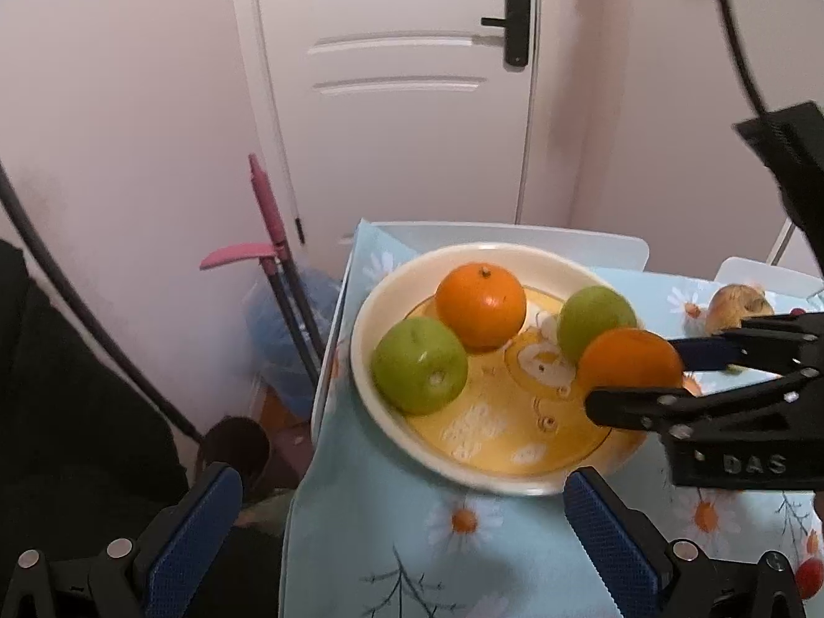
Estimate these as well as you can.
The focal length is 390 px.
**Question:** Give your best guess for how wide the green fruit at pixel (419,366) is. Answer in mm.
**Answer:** 51 mm

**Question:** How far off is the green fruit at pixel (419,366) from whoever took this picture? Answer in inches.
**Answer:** 7.8 in

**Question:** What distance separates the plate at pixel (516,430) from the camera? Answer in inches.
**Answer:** 8.5 in

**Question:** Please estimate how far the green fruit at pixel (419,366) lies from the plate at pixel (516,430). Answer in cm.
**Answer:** 7.2 cm

